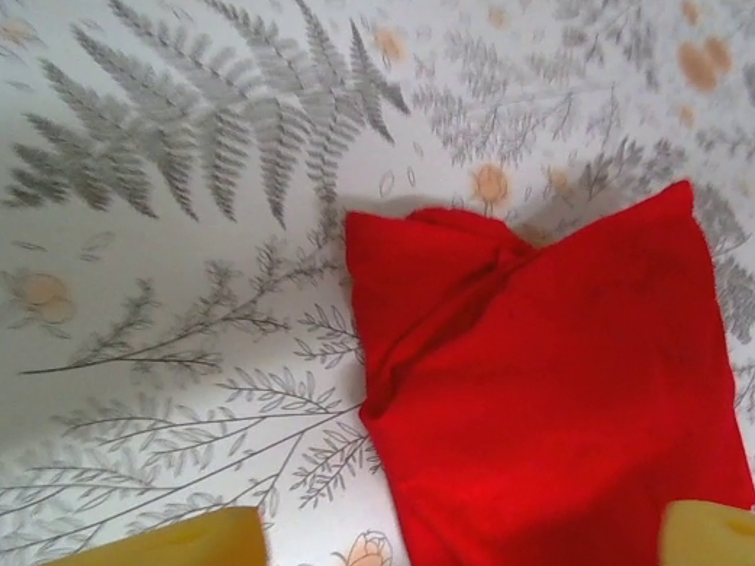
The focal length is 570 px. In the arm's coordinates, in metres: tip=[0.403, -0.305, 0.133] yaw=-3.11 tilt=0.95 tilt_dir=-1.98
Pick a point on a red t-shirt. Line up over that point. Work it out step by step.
Red t-shirt: at (552, 408)
Going straight down, the gripper lands at: (294, 537)
Error right in the picture: about 0.090 m
Error up in the picture: about 0.046 m
Picture right, in the arm's axes = (cos(yaw), sin(yaw)) = (cos(-3.11), sin(-3.11)) = (-1.000, -0.032)
Picture up, in the arm's axes = (-sin(yaw), cos(yaw)) = (0.032, -1.000)
Move = error right * picture right + error up * picture up = 0.090 * (-1.000, -0.032) + 0.046 * (0.032, -1.000) = (-0.089, -0.049) m
New position = tip + move = (0.403, -0.305) + (-0.089, -0.049) = (0.314, -0.354) m
Distance to move = sqrt((-0.089)^2 + (-0.049)^2) = 0.102 m
Already lined up (within 0.02 m)? 0.102 >= 0.02, so no
